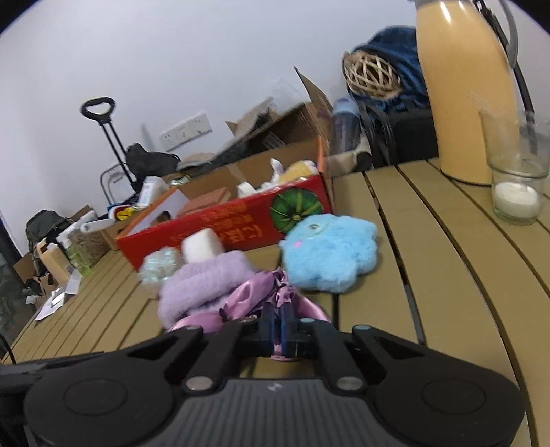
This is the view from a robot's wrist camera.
Input: What's the camera's distance to the spot at (483, 194)? Give it in millimeters.
Output: Approx. 232 mm
Input: At what distance from the camera does the spot at (455, 329) appear? Give it in millimeters.
Output: Approx. 132 mm
Input: Which is closer: the spot at (292, 323), the spot at (182, 151)?
Output: The spot at (292, 323)
Input: Say the depth of the spot at (256, 216). Give it in millimeters.
Output: Approx. 285 mm
Input: Give an estimate of the distance between the spot at (483, 194) and the spot at (256, 216). Give it in millimeters.
Output: Approx. 282 mm
Input: Of the spot at (345, 225) and the spot at (426, 96), which lies nearer to the camera?
Output: The spot at (345, 225)
Input: What distance is there between the spot at (345, 225) and the spot at (182, 151)? Give it in millimeters.
Output: Approx. 1042 mm
